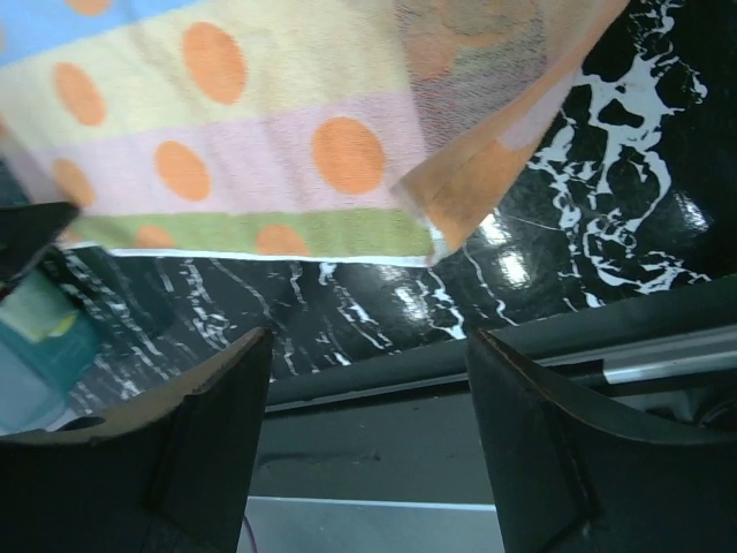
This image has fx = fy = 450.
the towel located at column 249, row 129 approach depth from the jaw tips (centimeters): 16.0
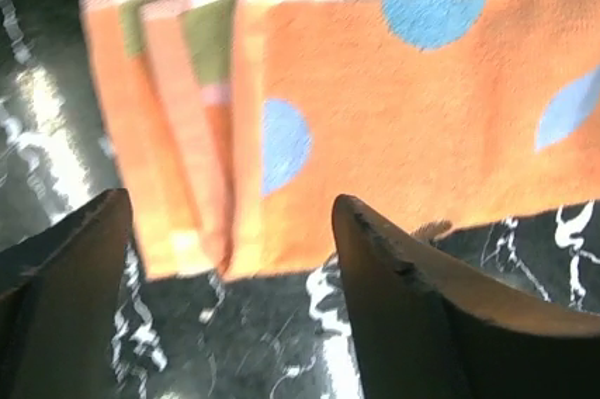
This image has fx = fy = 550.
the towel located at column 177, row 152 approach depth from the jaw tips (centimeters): 6.0
